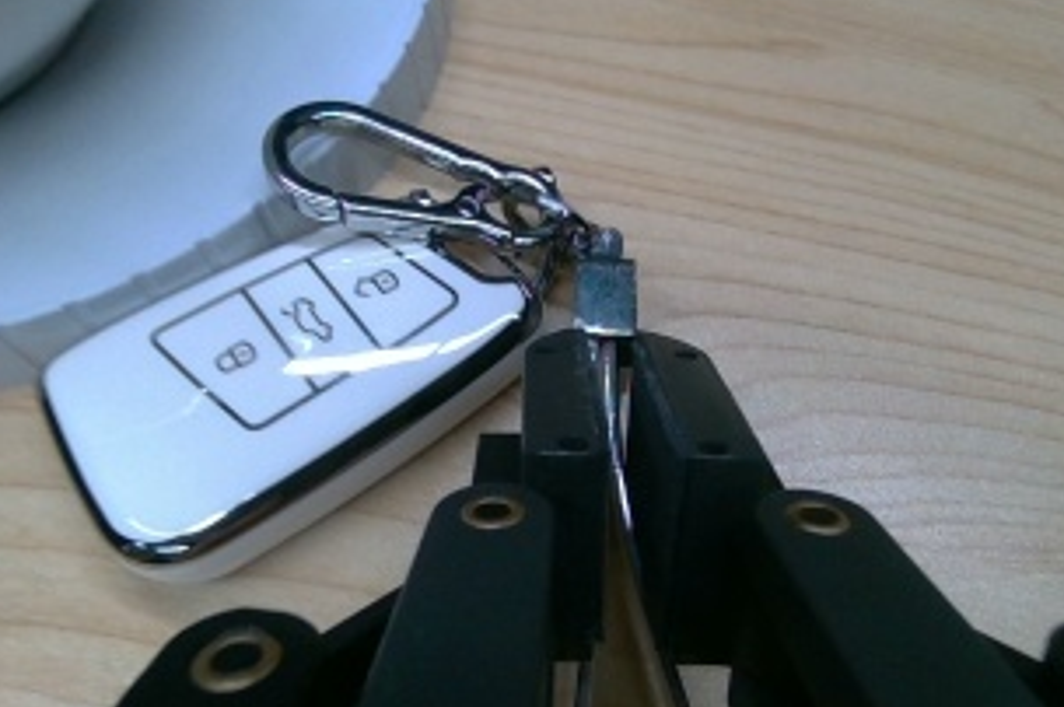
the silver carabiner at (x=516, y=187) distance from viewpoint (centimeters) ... 11
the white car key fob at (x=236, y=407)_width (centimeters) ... 4
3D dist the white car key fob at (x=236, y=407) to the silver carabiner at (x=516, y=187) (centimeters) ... 5
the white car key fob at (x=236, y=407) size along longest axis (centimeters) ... 6
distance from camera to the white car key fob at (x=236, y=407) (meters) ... 0.10
